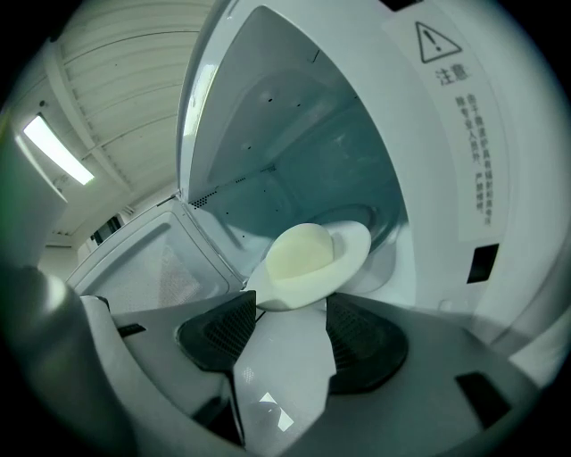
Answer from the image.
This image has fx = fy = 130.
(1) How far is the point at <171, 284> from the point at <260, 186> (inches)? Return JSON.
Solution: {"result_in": 11.8}
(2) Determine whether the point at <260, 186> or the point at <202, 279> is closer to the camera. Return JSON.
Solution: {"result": "point at <202, 279>"}
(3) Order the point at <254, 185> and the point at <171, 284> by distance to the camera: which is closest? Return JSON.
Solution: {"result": "point at <171, 284>"}
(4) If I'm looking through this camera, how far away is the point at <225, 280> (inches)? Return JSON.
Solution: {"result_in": 9.7}
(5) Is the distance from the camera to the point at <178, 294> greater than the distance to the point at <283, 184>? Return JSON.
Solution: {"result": false}
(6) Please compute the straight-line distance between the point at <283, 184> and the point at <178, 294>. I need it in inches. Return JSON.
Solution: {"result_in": 14.3}
